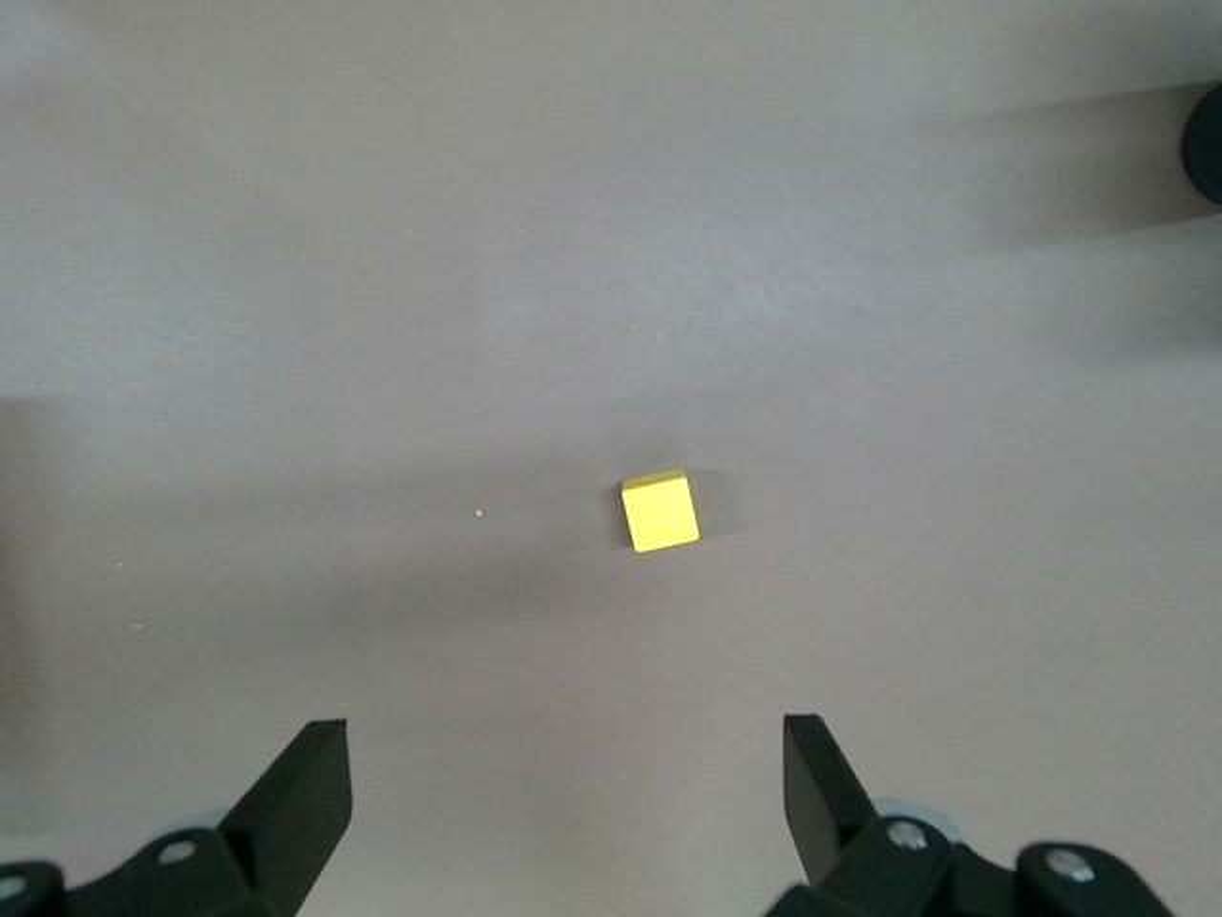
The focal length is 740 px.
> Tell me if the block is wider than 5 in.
no
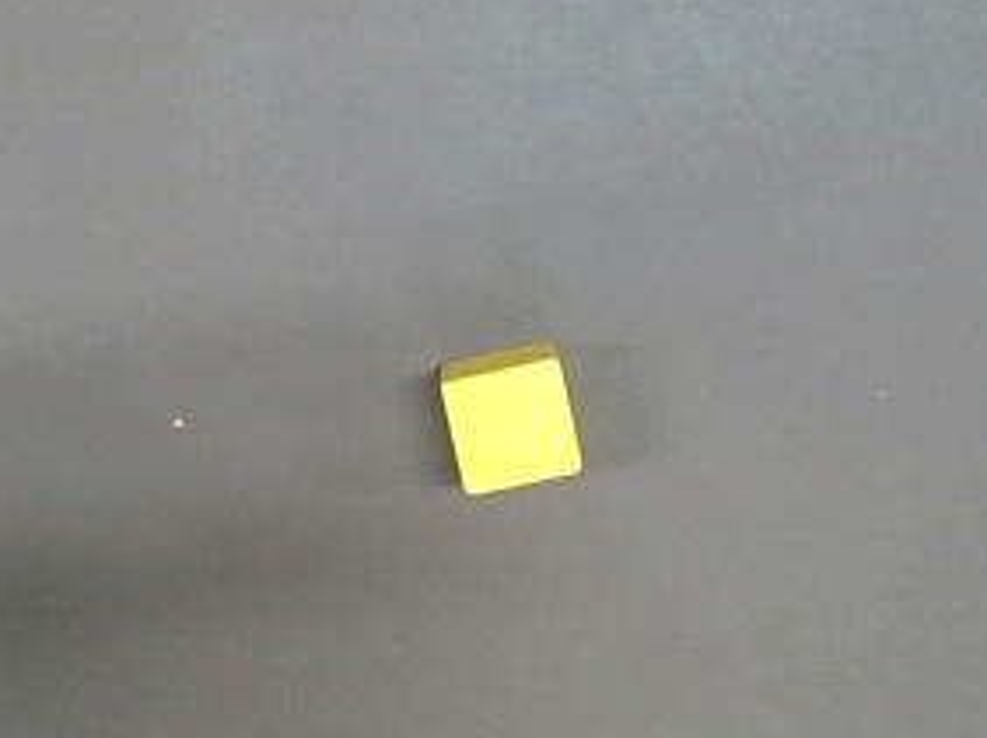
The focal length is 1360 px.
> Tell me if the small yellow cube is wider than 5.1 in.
no
